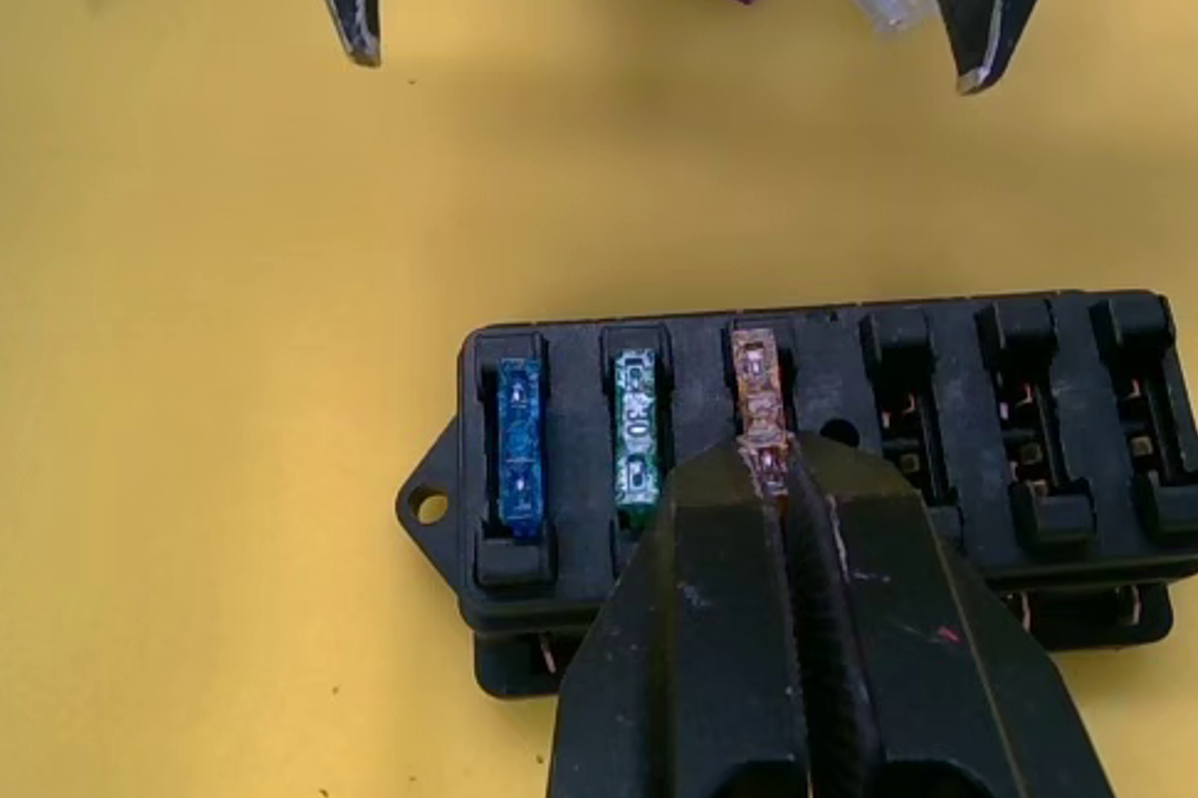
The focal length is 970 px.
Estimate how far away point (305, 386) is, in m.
0.143
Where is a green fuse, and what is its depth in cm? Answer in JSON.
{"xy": [638, 475], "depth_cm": 11.3}
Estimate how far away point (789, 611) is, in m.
0.068
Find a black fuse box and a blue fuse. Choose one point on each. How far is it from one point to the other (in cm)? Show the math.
Black fuse box: pixel (1033, 413), depth ≈ 11.9 cm
Blue fuse: pixel (517, 374), depth ≈ 11.7 cm
Difference across the image ≈ 6.4 cm
Depth difference = 11.9 − 11.7 = 0.2 cm
Total distance = √(difference across the image² + depth difference²) = √(6.4² + 0.2²) = 6.4 cm
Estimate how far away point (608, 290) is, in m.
0.151
